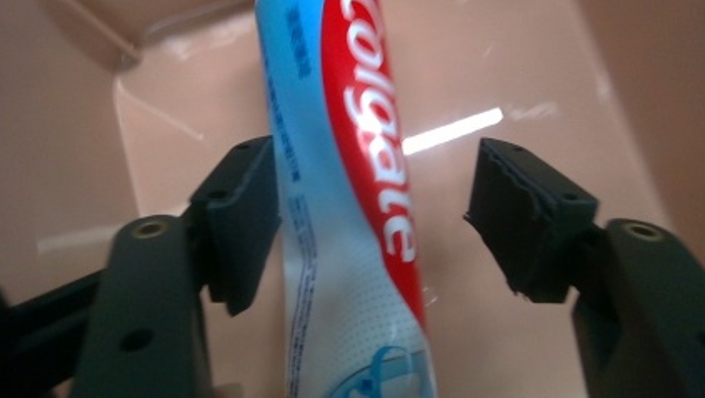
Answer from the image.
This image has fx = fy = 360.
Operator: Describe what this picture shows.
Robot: A red, white and blue Colgate tube lies on a shiny pinkish-beige surface between the open black fingers of a gripper.
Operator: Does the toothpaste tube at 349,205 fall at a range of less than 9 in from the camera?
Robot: Yep
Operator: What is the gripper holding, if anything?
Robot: Nothing, its fingers are open.
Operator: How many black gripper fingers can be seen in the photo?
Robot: There are two black gripper fingers.
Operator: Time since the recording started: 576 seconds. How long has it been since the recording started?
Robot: 576 seconds
